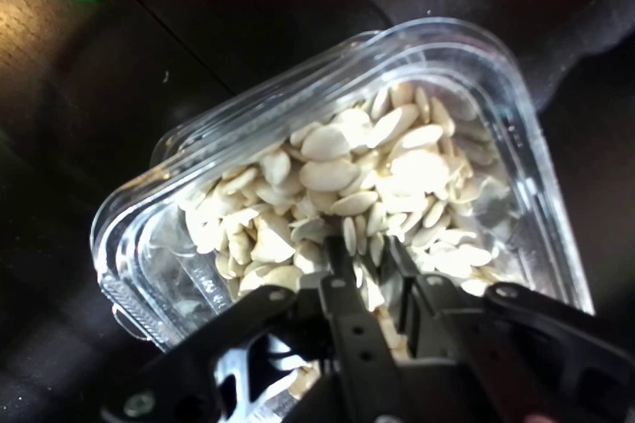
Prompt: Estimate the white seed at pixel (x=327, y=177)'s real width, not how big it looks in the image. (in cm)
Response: Approximately 1.0 cm

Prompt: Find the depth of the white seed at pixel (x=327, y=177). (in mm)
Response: Approximately 146 mm

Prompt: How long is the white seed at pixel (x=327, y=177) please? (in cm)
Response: Approximately 2.0 cm

